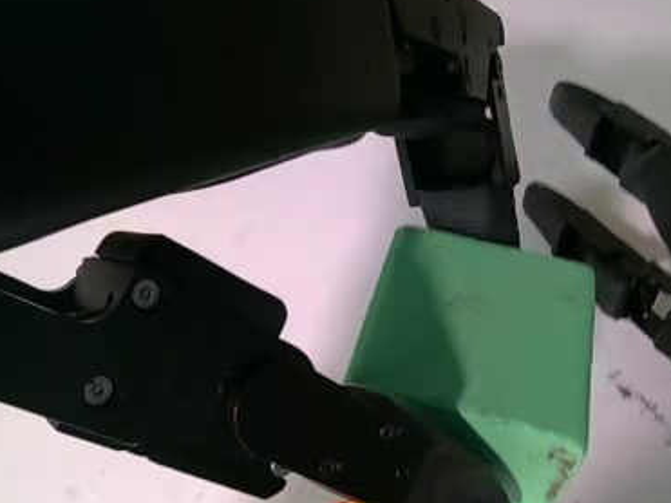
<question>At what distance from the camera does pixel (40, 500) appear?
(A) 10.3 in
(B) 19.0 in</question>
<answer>A</answer>
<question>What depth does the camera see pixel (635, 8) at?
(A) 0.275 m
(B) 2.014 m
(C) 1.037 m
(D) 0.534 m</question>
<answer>D</answer>
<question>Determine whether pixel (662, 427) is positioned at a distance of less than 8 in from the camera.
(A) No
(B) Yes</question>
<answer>A</answer>
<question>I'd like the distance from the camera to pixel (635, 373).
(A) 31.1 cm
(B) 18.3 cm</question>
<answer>A</answer>
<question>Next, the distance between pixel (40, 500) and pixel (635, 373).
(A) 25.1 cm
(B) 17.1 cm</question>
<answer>A</answer>
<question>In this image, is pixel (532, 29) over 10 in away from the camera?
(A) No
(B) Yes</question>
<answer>B</answer>
